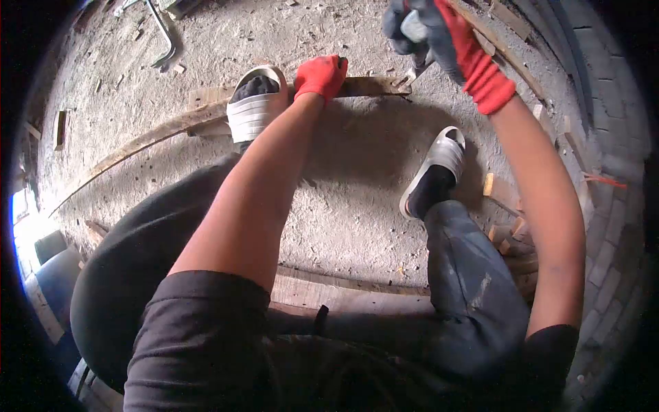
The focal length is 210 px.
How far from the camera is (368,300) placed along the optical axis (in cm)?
55.5

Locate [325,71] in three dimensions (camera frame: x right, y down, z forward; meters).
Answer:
(-0.020, -0.257, 0.342)

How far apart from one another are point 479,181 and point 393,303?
1.574 feet

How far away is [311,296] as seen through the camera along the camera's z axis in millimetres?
538

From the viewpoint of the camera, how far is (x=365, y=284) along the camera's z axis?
584 millimetres

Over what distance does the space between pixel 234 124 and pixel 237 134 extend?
2.4 centimetres

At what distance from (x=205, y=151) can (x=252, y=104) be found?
24.0 centimetres

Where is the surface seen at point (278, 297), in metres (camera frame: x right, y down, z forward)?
(-0.159, 0.252, 0.534)

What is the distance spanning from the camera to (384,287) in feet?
1.921

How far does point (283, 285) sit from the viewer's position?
1.716ft

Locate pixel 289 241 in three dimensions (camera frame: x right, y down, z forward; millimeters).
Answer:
(-128, 95, 567)

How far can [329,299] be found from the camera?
0.547m

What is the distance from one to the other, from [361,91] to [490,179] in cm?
50.8

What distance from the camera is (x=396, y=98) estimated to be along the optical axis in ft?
1.593

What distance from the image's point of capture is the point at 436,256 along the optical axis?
0.326 meters

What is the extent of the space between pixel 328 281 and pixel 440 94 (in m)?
0.616

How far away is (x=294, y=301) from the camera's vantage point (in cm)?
54.1

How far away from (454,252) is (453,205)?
5.18 inches
